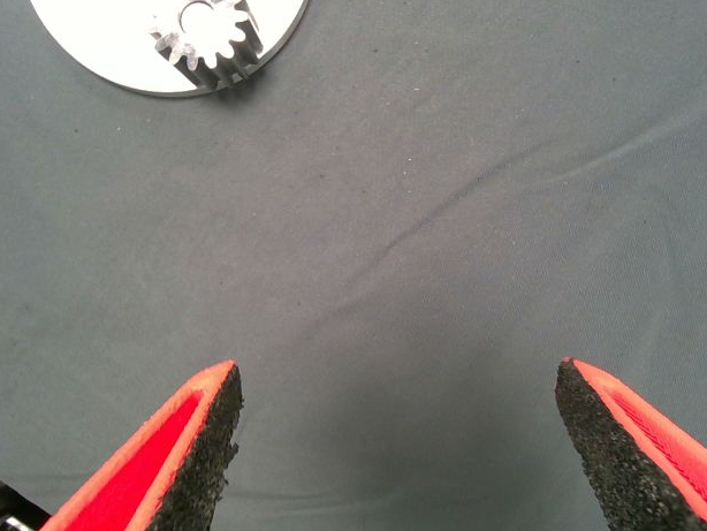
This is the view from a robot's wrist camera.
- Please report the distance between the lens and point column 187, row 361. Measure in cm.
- It's roughly 22.1cm from the lens.
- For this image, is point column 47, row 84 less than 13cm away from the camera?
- No.
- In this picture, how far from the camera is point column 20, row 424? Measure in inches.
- I'd estimate 8.8in.
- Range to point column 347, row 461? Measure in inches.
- 8.8in or so.
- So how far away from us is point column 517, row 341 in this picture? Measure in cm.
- About 21.9cm from the camera.
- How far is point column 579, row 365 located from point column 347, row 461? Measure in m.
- Straight line: 0.162m.
